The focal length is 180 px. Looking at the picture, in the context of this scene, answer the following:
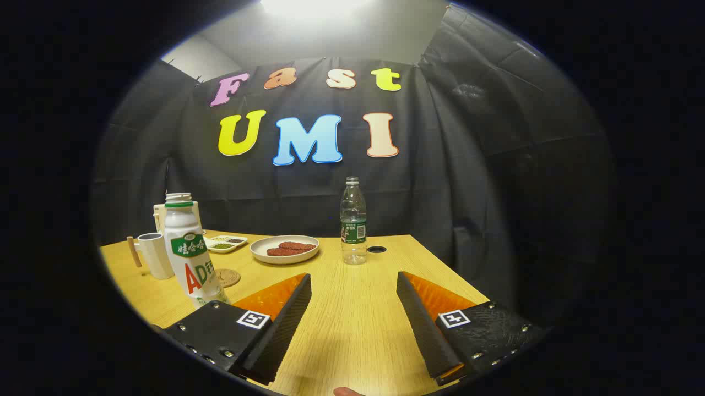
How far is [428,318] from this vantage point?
7.2cm

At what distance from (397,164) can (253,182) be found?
723mm

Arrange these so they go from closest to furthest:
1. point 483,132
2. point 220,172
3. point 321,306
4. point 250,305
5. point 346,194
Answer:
1. point 250,305
2. point 321,306
3. point 346,194
4. point 483,132
5. point 220,172

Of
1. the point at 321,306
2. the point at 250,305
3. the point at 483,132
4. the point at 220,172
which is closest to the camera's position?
the point at 250,305

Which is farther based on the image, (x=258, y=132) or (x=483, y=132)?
(x=258, y=132)

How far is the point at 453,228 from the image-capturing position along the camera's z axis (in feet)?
2.501

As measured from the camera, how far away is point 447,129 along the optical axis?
761mm

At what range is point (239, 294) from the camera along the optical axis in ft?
0.754

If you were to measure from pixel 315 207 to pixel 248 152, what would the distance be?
1.666 ft

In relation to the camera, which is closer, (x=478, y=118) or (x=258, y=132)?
(x=478, y=118)

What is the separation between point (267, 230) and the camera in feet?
2.663

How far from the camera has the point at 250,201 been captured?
0.805 m

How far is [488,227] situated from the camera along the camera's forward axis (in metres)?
0.662

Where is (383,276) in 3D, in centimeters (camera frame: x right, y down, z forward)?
(5.4, 16.5, 33.2)

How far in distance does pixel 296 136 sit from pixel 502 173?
3.280 feet

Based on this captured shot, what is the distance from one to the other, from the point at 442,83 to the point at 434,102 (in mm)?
202

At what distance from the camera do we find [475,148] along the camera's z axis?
0.704m

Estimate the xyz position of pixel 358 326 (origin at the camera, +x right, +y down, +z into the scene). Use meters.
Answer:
(0.003, 0.176, 0.179)

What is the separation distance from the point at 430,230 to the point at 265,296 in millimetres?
821

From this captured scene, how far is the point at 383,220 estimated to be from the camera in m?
0.831

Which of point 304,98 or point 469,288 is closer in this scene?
point 469,288

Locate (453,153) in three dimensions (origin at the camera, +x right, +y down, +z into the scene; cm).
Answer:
(46.9, -28.4, 74.9)

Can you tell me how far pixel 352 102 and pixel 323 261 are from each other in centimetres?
88.1
